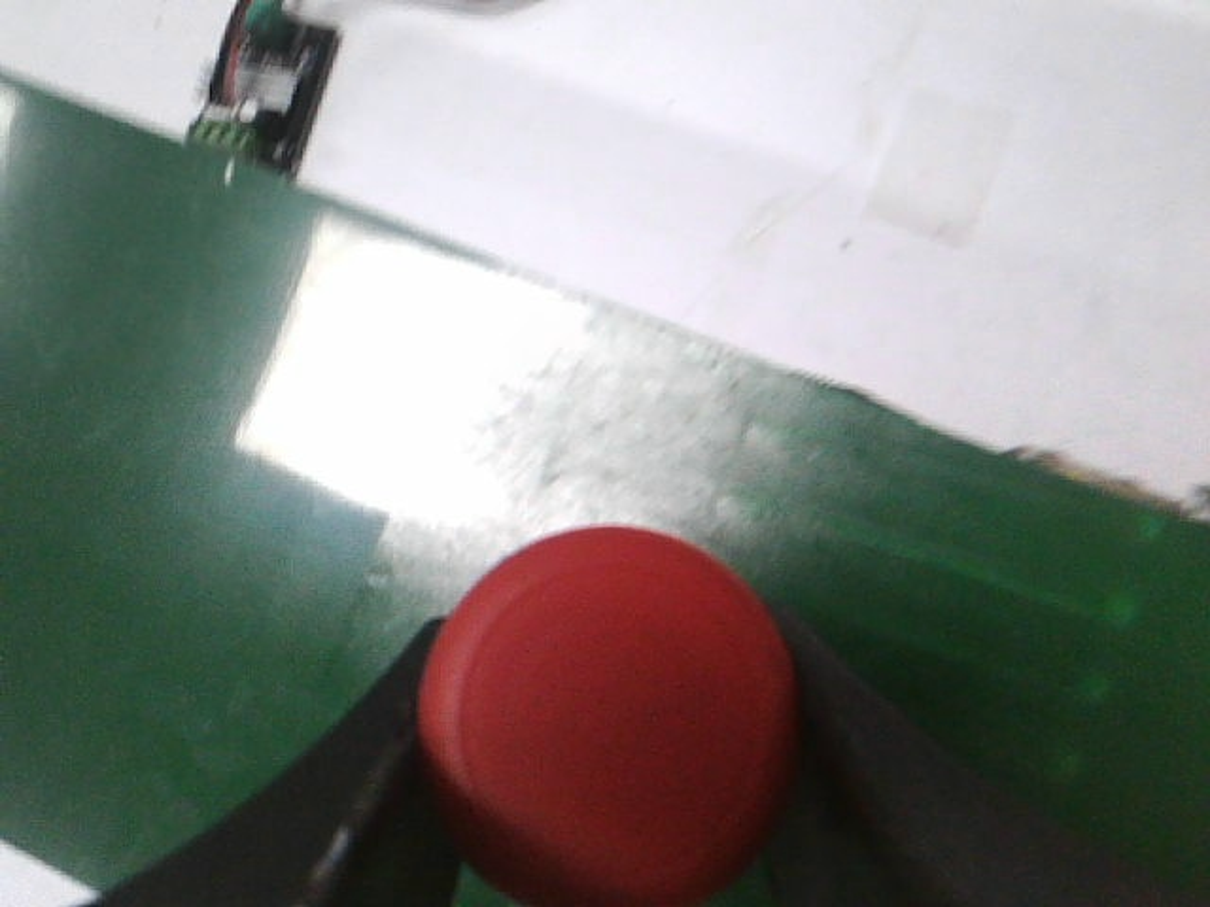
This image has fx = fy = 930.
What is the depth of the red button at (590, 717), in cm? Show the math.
Actual size ≈ 3.6 cm
Edge pixels: (420, 717), (795, 717)
Size in the image = 795 − 420 = 375 px
Distance from the camera = focal length × actual size ÷ size in the image = 930 × 3.6 ÷ 375 = 8.9 cm
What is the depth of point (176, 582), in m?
0.199
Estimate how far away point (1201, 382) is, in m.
0.251
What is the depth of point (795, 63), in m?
0.280
